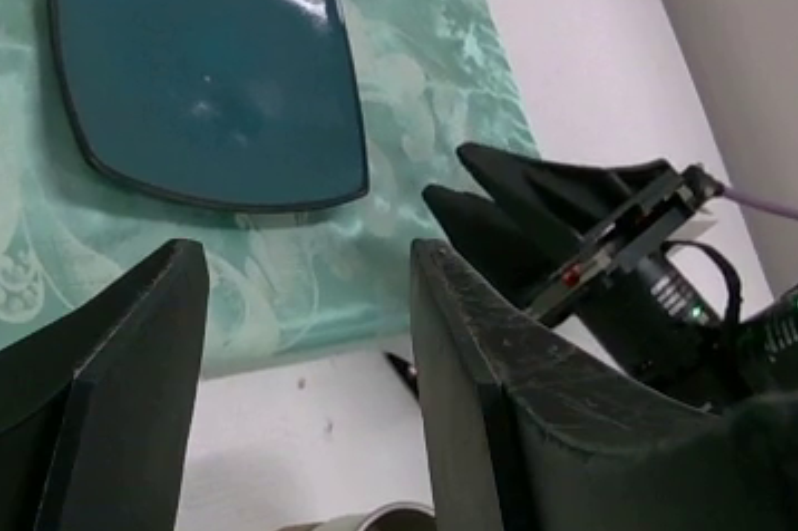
TCP to the dark teal plate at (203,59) along tool axis: 0.244 metres
the dark teal plate left/right of gripper: left
